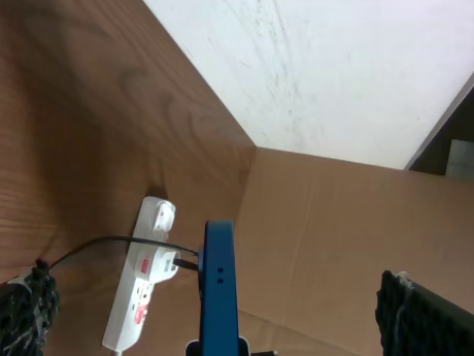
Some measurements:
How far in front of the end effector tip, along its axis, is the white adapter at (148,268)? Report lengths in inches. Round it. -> 10 inches or so.
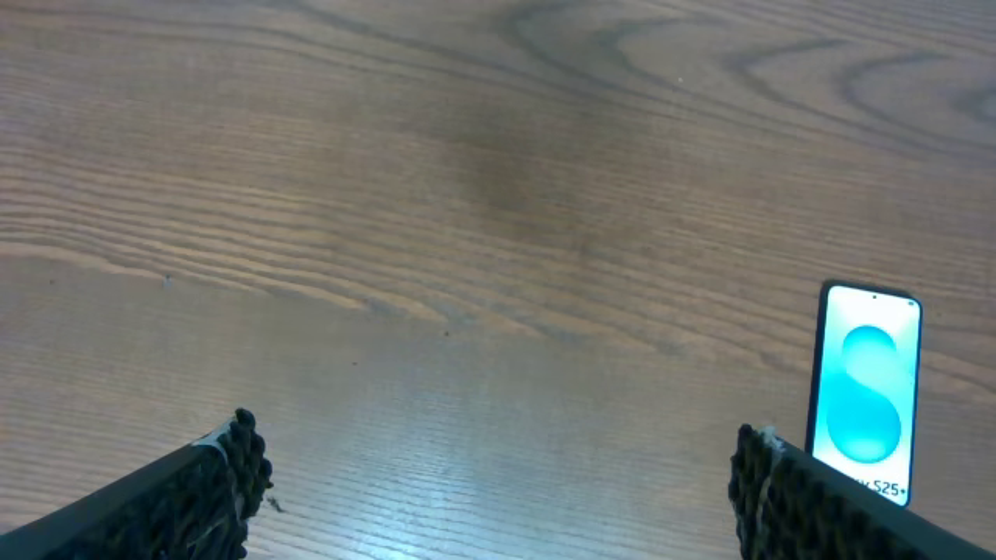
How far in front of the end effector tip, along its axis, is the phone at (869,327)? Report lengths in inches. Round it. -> 10 inches or so.
